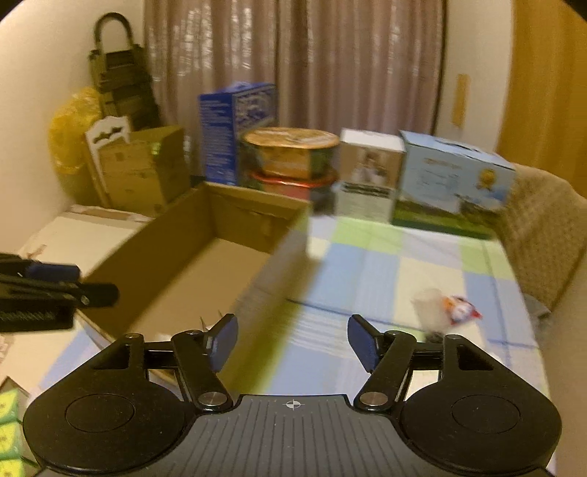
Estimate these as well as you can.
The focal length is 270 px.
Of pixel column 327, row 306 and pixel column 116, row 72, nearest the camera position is pixel column 327, row 306.
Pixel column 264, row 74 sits 1.3 metres from the camera.
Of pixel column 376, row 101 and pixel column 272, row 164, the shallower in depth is pixel column 272, row 164.
